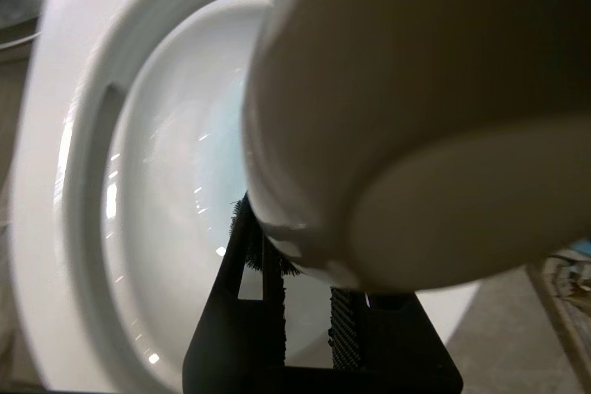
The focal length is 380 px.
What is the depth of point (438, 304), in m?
0.276
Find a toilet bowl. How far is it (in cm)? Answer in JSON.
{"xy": [130, 179], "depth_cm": 36.8}
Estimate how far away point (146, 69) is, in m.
0.349
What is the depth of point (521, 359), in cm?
64.5
